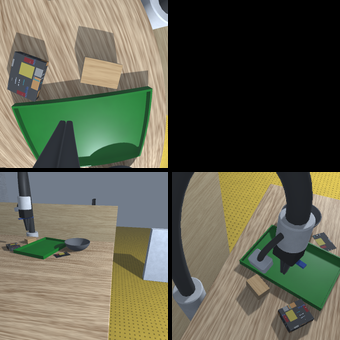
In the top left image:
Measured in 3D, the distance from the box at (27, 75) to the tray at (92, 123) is 16 centimetres.
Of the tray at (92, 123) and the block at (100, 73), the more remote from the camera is the tray.
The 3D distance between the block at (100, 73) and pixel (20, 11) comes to 20 centimetres.
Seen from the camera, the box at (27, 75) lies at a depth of 18 centimetres.
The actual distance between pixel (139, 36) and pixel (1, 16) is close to 29 centimetres.
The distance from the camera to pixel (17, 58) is 18 centimetres.
